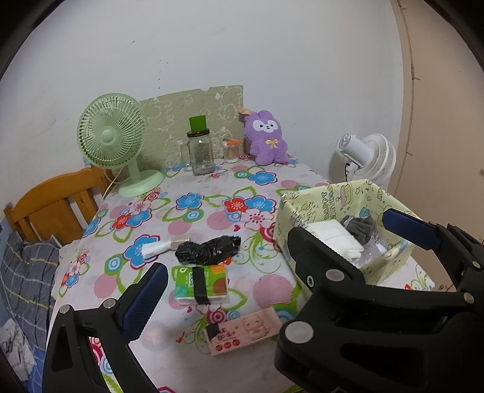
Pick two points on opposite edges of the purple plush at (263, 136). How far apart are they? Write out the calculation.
Physical size: about 13.4 cm
Edge pixels: (244, 140), (282, 133)
Size in pixels = sqrt((282 - 244)^2 + (140 - 133)^2) = 39 px
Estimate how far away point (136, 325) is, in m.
0.064
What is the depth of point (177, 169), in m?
0.646
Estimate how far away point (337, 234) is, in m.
0.235
